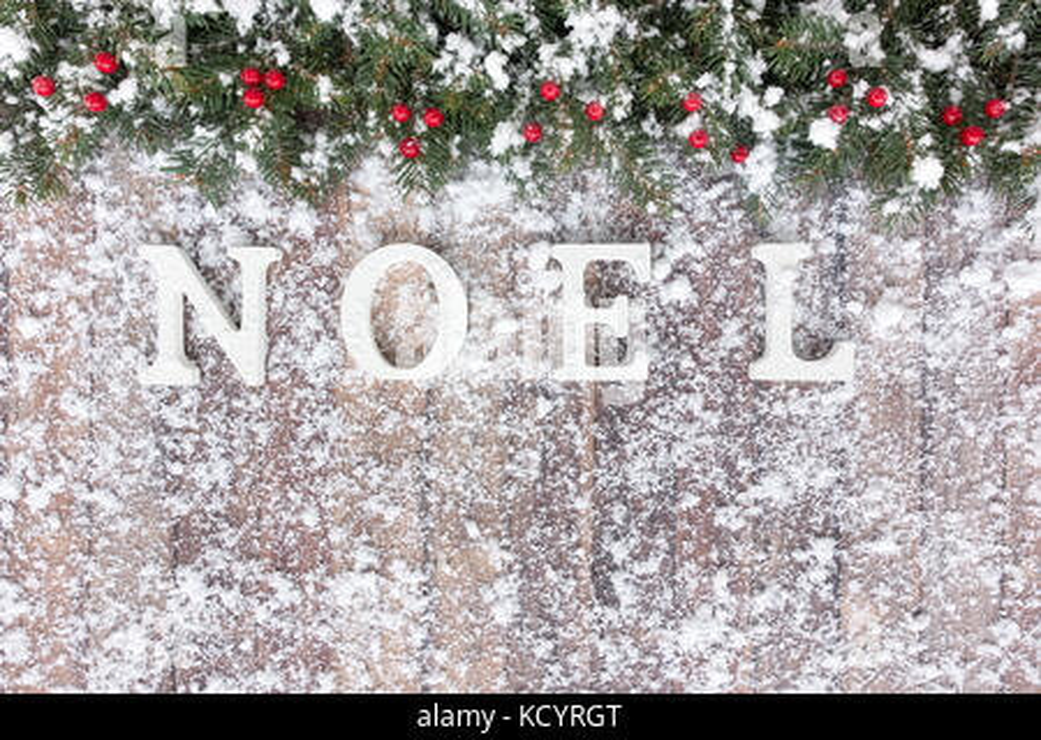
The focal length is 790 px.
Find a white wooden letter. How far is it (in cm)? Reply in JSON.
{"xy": [209, 315], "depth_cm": 45.9}
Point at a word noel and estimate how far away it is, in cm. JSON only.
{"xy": [454, 313], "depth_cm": 46.0}
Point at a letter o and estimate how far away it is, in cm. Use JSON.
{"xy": [364, 313], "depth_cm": 45.9}
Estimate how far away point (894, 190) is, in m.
0.440
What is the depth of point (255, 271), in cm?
46.1
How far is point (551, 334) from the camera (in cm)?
46.7
